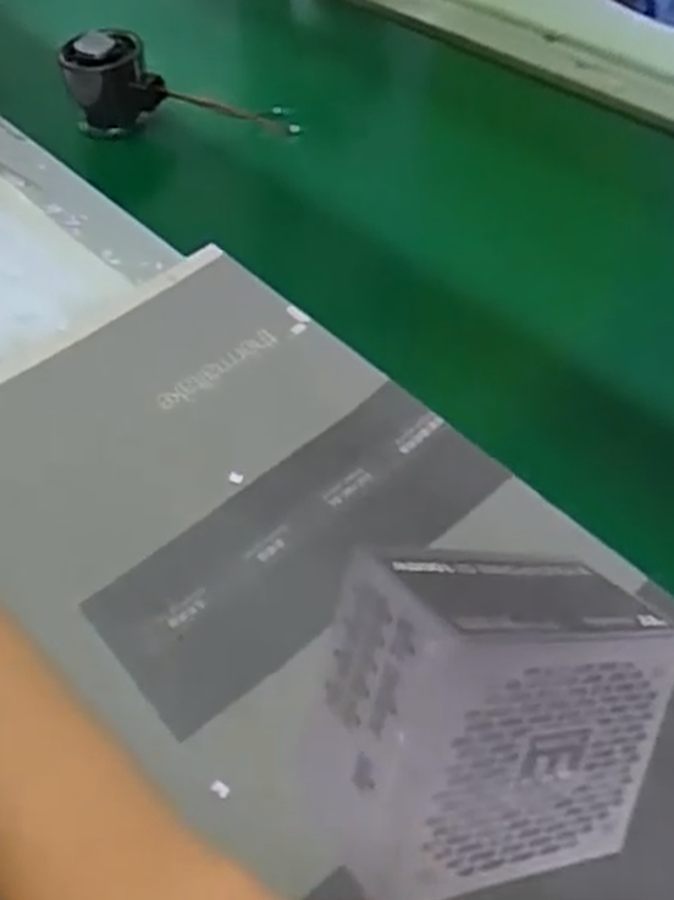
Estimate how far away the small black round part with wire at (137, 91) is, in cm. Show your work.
Endpoints: (82, 126), (300, 126)
Physical size: about 14.7 cm
Size in the image = 300 - 82 = 218 px
Focal length: about 920 px
Distance from the camera = focal length * physical size / size in the image = 920 * 14.7 / 218 = 62.0 cm
